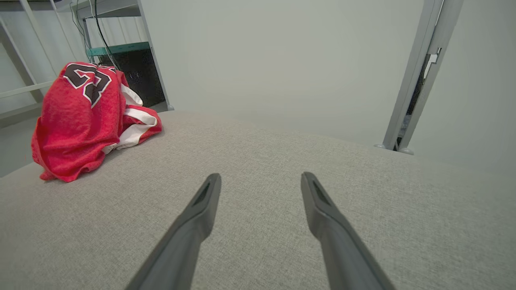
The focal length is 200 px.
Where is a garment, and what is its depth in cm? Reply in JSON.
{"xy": [86, 117], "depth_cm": 30.5}
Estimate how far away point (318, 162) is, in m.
0.295
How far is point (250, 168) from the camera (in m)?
0.286
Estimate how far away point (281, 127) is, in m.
0.741
